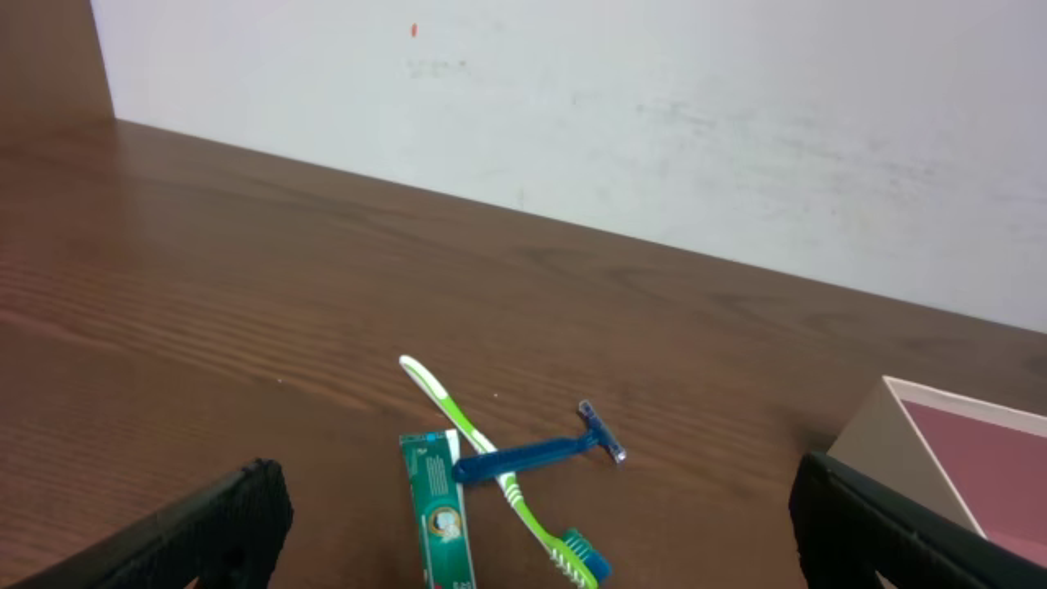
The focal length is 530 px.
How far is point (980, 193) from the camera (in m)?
0.542
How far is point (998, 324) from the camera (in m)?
0.613
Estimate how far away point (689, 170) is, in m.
0.570
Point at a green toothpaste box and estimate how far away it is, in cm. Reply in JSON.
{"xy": [431, 450], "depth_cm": 29.1}
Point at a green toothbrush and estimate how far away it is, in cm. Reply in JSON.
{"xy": [561, 548], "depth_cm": 25.9}
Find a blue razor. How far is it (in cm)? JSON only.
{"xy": [481, 467], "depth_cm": 28.5}
